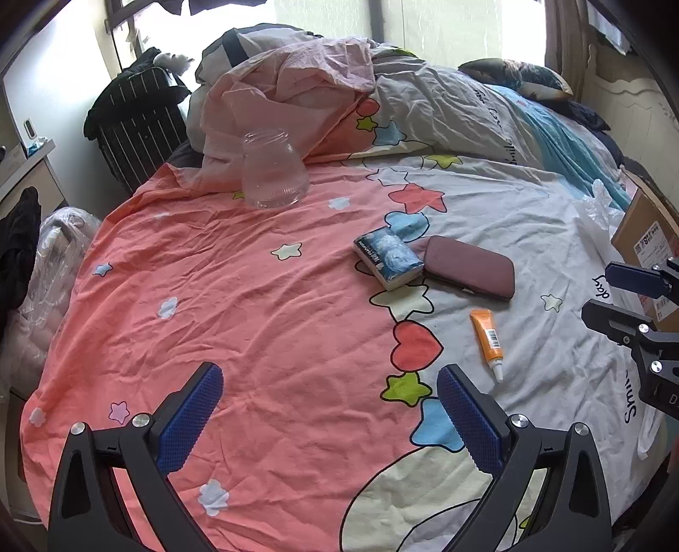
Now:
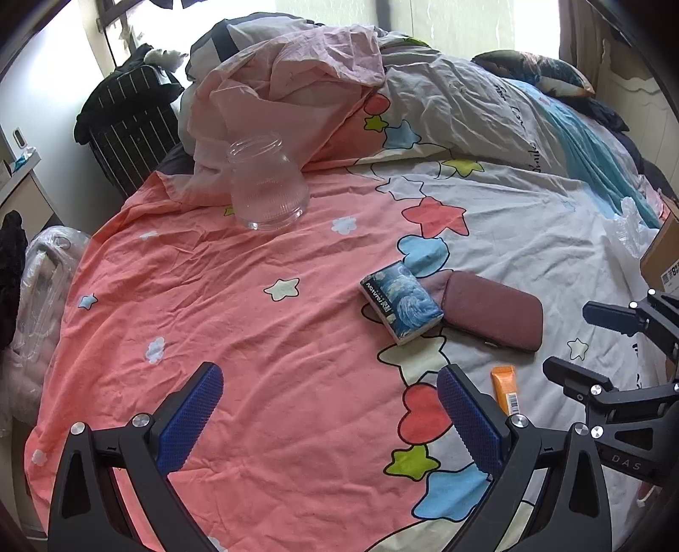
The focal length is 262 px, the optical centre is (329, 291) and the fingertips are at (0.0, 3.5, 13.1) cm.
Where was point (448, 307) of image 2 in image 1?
[428, 261]
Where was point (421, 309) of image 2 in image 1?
[404, 259]
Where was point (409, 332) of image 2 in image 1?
[395, 276]
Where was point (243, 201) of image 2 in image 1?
[253, 182]
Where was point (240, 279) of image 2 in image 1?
[249, 245]
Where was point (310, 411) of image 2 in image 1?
[312, 344]
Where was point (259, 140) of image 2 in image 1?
[268, 133]
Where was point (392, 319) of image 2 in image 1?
[381, 267]
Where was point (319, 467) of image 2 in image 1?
[320, 394]
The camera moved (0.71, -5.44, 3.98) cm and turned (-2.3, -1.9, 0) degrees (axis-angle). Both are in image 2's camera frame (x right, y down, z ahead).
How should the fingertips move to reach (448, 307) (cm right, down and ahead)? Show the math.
In image 1: (428, 261)
Lens distortion: too large to triangulate
Estimated depth ≈ 20.6 cm
Right of the camera ≈ 10.1 cm
Down from the camera ≈ 1.4 cm
Offset = (right, down, depth) - fingertips = (10.1, 1.4, 20.6) - (0.0, 3.5, 13.1) = (10.1, -2.1, 7.5) cm
Would closing now pinch that exact spot? no
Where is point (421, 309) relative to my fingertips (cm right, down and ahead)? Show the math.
In image 1: (404, 259)
Lens distortion: small
Without the rotation = (404, 259) rotated by (2.3, 1.9, 0) degrees = (414, 248)
Shift in y = 248 - 309 = -61 px
Pixels from centre = 248 - 291 = -43 px
Depth = (focal length * move down - pixels from centre * move ahead) / shift = (262 * (-5.44) - (-43) * 3.98) / (-61) = (-1425.28 - (-171.14)) / (-61) = -1254.14 / (-61) = 20.6 cm
Right of the camera ≈ 7.6 cm
Down from the camera ≈ 1.5 cm
Offset = (right, down, depth) - fingertips = (7.6, 1.5, 20.6) - (0.0, 3.5, 13.1) = (7.6, -2.0, 7.5) cm
Would closing now pinch that exact spot? no
